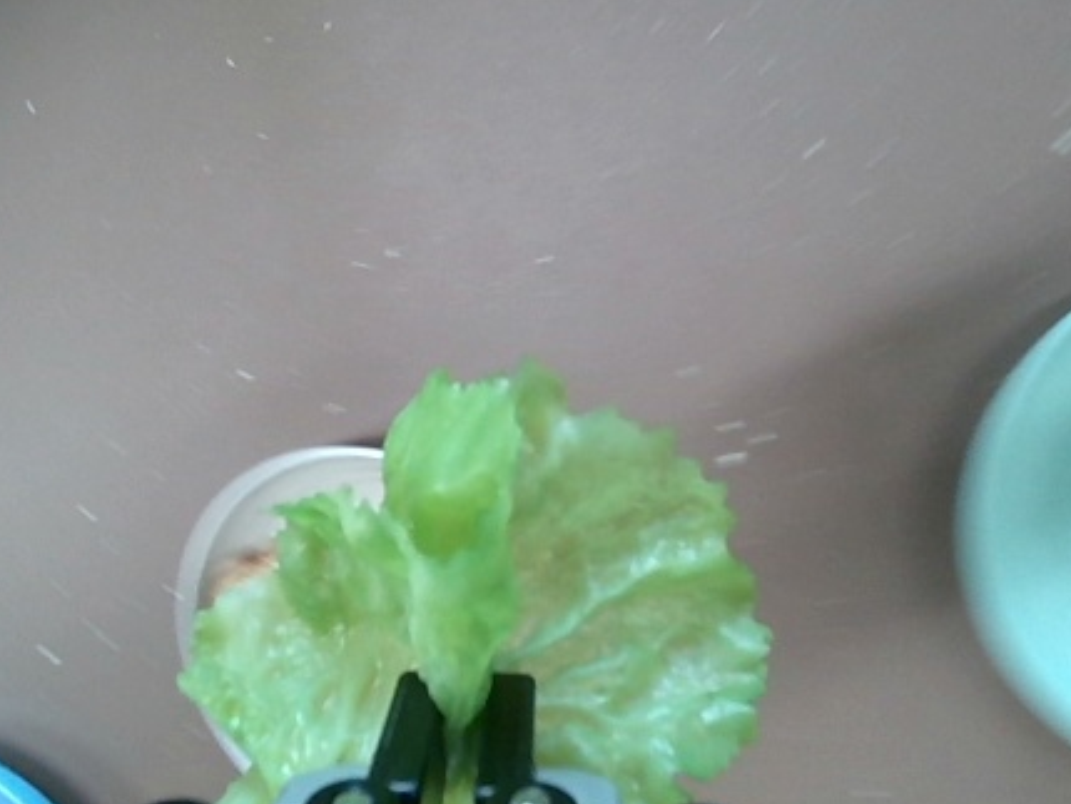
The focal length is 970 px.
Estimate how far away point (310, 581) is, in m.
0.170
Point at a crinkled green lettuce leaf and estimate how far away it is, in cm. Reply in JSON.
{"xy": [546, 541], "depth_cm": 16.1}
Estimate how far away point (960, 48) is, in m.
0.319
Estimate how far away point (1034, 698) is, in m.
0.359
